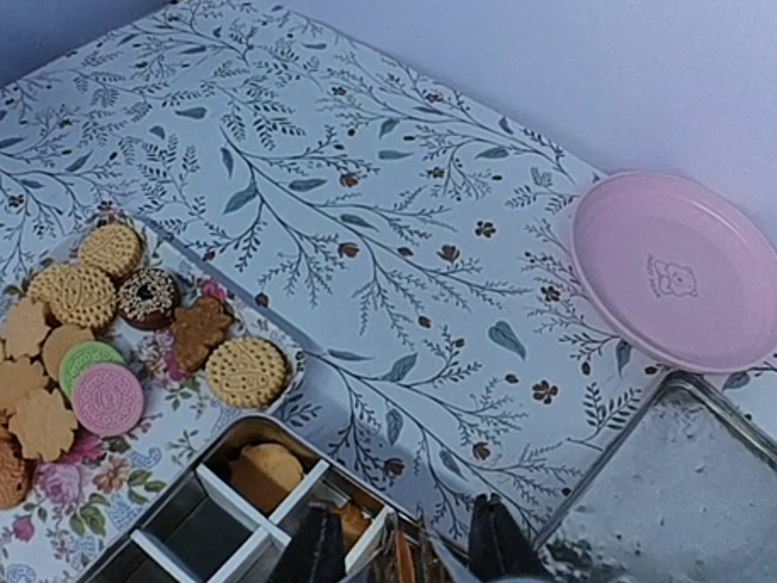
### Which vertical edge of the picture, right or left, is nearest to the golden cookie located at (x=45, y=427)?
left

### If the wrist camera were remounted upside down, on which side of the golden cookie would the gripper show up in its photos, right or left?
left

